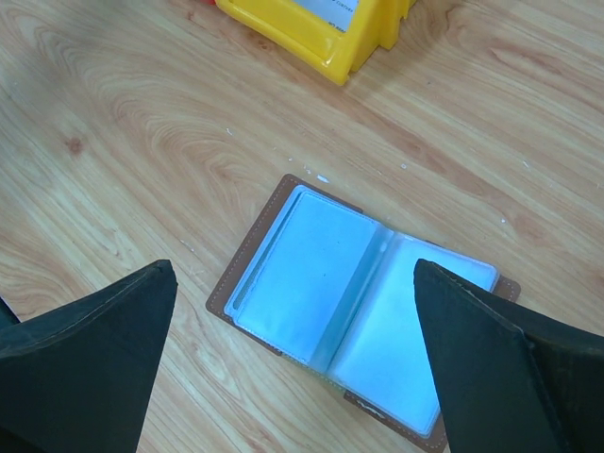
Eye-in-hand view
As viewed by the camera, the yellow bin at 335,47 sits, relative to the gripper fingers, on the right.
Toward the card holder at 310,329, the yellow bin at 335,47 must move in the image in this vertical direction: down.
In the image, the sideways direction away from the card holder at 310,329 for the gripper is left.
